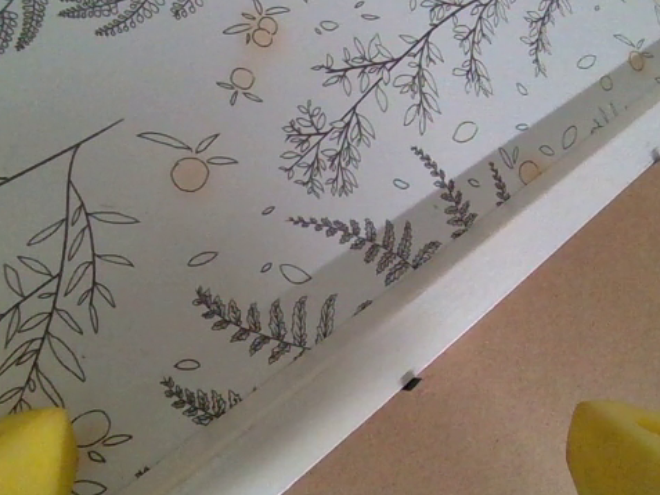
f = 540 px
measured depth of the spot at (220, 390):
11.6 centimetres
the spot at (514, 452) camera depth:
15.0 centimetres
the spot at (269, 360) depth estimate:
12.1 centimetres
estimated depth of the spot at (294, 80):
13.4 centimetres
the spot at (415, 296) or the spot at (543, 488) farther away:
the spot at (543, 488)
